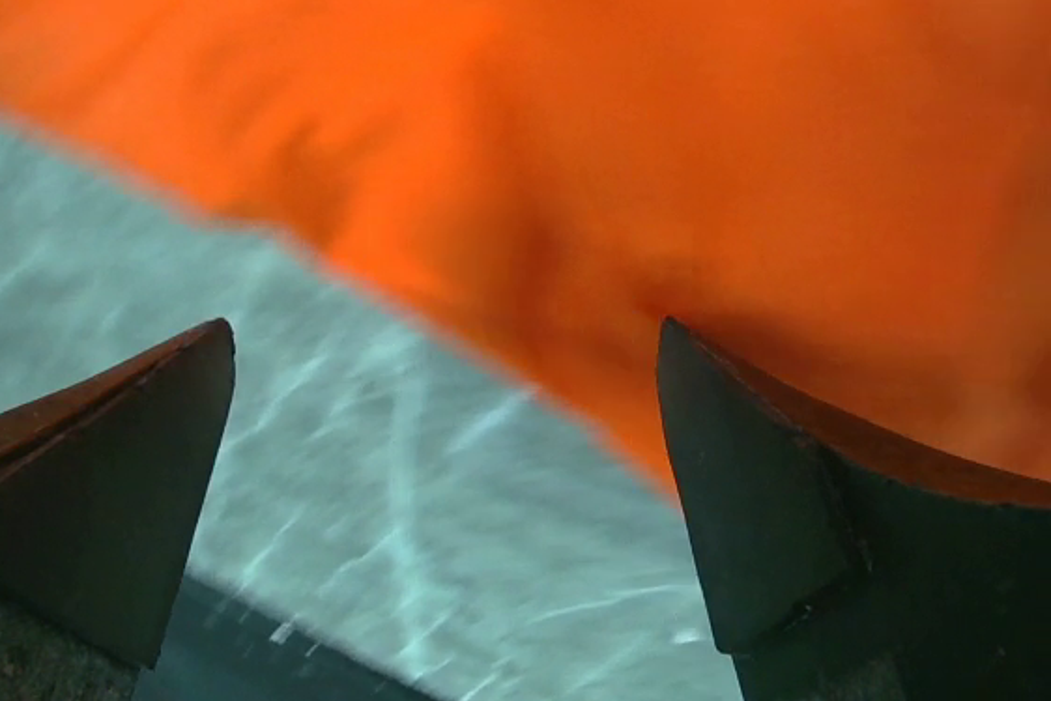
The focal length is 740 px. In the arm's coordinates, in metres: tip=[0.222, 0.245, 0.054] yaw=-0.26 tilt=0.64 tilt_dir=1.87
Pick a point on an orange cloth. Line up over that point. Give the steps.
Orange cloth: pixel (578, 75)
Where the gripper would land: (506, 275)
Error right in the image ≈ 0.016 m
Error up in the image ≈ 0.049 m
Image right, in the arm's axes = (cos(yaw), sin(yaw)) = (cos(-0.26), sin(-0.26)) = (0.966, -0.257)
Image up, in the arm's axes = (-sin(yaw), cos(yaw)) = (0.257, 0.966)
Move = error right × image right + error up × image up = 0.016 × (0.966, -0.257) + 0.049 × (0.257, 0.966) = (0.028, 0.043) m
New position = tip + move = (0.222, 0.245) + (0.028, 0.043) = (0.250, 0.288) m
Distance to move = √(0.028² + 0.043²) = 0.051 m
Already lined up (within 0.02 m)? 0.051 ≥ 0.02, so no
